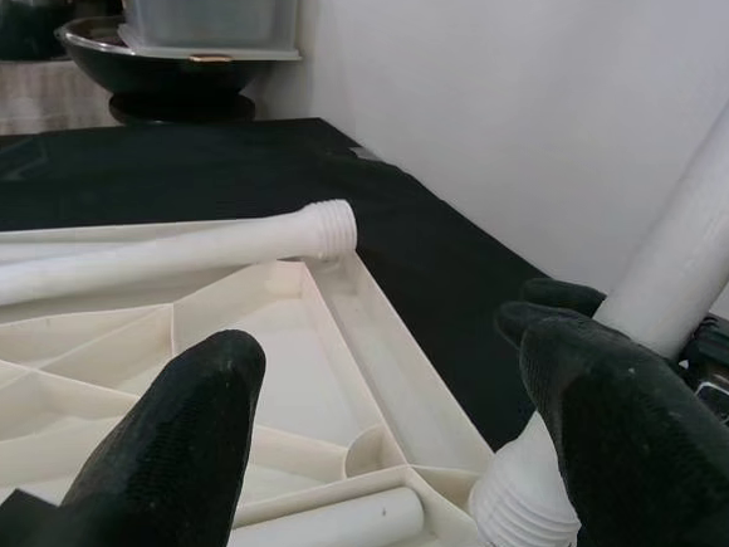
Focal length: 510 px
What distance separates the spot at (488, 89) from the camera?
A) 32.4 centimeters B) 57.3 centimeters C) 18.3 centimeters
B
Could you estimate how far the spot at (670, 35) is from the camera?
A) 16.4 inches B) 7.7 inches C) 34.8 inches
A
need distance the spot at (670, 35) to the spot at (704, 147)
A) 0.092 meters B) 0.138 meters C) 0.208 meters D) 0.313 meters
D
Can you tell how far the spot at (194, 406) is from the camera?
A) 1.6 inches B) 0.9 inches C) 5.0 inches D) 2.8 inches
D
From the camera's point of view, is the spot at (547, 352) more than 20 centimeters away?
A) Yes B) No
B
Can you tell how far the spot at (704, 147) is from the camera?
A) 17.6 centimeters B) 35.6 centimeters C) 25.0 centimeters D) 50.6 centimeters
A
